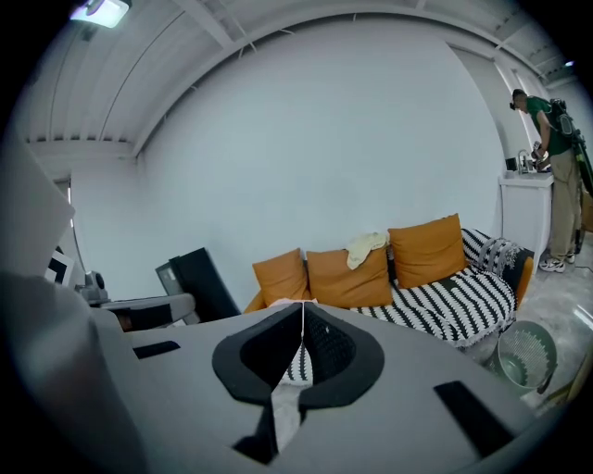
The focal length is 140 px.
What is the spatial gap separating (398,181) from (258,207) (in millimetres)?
1027

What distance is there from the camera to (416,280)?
0.688 metres

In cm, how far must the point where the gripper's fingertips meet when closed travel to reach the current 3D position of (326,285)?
78.6

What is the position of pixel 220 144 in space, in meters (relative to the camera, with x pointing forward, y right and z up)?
(0.967, -0.709, 0.784)

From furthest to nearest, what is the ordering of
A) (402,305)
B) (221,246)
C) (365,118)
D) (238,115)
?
1. (221,246)
2. (238,115)
3. (365,118)
4. (402,305)

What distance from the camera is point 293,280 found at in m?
0.920

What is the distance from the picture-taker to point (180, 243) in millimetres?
1342

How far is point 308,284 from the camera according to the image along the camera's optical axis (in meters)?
0.956

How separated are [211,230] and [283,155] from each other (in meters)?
0.935

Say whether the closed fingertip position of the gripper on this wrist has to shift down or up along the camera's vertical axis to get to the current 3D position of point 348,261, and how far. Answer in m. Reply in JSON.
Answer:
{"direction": "down", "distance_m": 0.091}

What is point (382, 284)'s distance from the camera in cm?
70.4

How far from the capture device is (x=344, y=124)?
77.8 centimetres

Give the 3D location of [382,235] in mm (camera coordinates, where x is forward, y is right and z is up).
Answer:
(859, 522, 7)

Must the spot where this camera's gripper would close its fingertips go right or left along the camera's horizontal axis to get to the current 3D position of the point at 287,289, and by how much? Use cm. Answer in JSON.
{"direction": "left", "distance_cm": 9.7}

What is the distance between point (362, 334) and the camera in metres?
0.061

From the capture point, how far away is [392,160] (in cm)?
78.0

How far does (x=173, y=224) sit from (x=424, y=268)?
2342 millimetres

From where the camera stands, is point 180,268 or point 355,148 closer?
point 355,148

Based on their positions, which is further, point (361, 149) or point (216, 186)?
point (216, 186)

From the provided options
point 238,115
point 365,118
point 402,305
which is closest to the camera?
point 402,305

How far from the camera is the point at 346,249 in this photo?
85.8 cm

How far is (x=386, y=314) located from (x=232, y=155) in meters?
1.514

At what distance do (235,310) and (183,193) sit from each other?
1378 millimetres

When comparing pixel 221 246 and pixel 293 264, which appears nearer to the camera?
pixel 293 264

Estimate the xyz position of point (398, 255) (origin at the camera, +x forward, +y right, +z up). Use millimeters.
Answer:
(757, 582, -112)

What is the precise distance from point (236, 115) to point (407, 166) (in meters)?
1.363

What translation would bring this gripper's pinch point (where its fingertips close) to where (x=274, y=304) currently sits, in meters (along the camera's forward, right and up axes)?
(0.754, -0.181, -0.392)
